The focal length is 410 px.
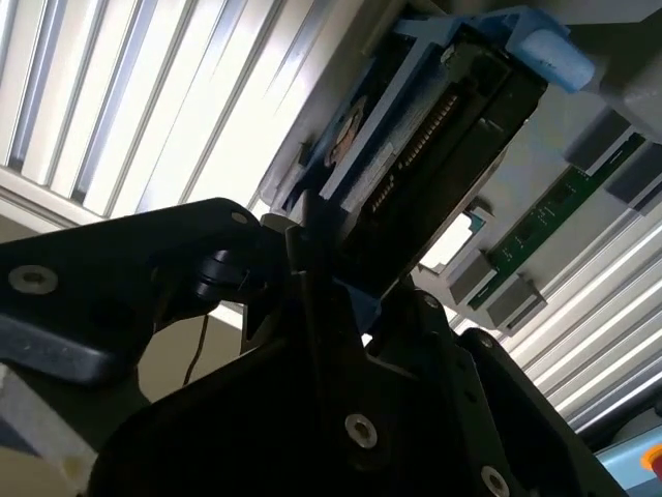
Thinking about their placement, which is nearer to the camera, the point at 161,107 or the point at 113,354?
the point at 113,354

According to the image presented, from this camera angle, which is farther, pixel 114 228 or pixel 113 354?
pixel 114 228

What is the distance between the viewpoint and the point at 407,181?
0.099m

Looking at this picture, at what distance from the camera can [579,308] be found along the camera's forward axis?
0.306 meters

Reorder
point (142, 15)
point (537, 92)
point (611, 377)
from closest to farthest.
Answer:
point (537, 92), point (142, 15), point (611, 377)

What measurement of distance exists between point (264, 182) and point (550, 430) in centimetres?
20.9

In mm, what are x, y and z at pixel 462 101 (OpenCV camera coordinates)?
(29, -32, 90)

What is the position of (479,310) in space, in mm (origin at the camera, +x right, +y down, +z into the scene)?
(107, 45, 292)

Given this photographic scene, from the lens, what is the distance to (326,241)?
115 mm

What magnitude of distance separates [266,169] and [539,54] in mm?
195

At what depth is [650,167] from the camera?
232 millimetres

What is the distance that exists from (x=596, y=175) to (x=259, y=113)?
0.638 feet

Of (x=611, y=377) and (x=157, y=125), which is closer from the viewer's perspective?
(x=157, y=125)

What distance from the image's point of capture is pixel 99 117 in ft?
0.798

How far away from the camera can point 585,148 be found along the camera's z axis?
23.4 cm

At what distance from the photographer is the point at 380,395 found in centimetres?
7.2

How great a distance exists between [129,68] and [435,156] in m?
0.209

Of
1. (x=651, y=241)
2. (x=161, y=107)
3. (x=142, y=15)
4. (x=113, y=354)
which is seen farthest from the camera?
(x=651, y=241)

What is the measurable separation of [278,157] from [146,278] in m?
0.182

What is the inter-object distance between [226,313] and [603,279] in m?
0.279

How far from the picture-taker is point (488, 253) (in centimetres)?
27.1

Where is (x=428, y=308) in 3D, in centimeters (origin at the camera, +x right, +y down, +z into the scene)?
(2.8, 1.7, 11.5)

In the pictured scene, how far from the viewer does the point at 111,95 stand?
0.777 ft
